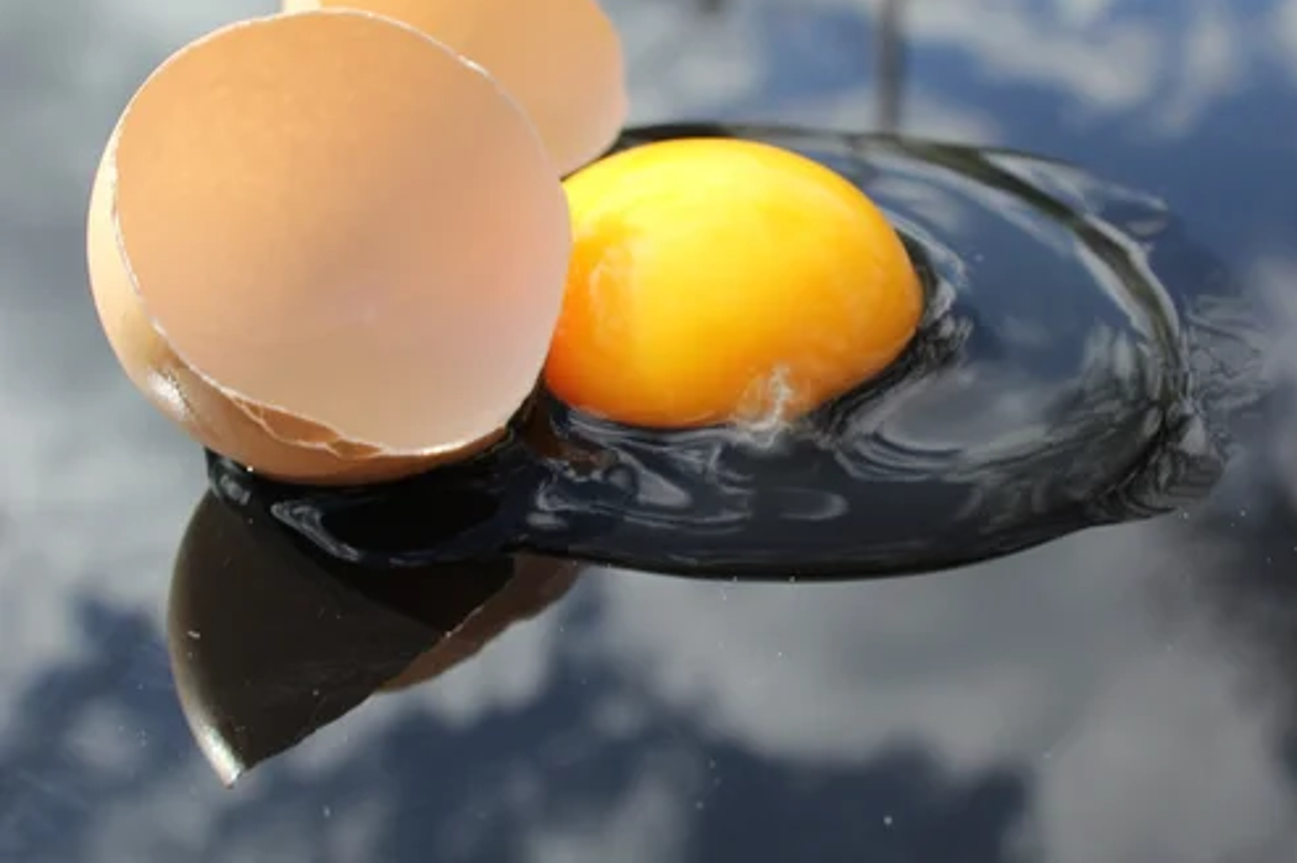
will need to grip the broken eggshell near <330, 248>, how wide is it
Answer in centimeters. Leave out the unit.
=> 4.3
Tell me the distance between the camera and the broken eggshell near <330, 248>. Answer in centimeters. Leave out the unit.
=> 24.0
